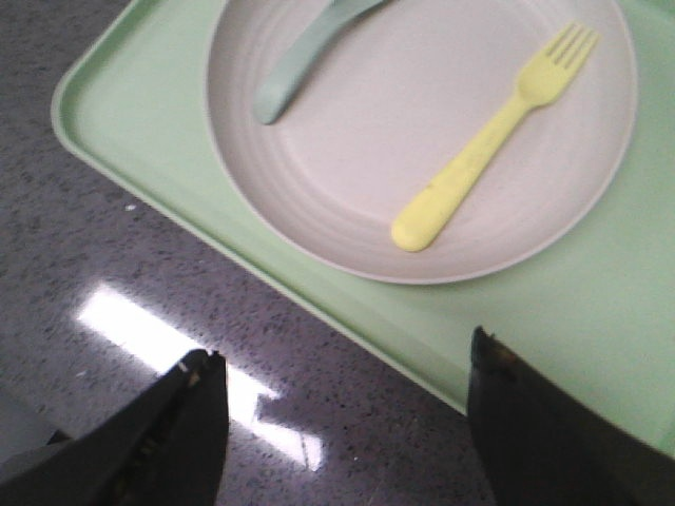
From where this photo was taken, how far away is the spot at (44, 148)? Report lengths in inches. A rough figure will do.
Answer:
12 in
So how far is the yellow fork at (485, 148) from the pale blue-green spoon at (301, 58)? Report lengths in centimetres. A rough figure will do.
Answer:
11 cm
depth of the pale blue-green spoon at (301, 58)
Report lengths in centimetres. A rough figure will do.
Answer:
29 cm
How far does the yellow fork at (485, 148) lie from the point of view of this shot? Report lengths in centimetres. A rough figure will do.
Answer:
29 cm
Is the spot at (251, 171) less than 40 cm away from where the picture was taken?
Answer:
yes
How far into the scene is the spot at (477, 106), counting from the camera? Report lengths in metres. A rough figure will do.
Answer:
0.30 m
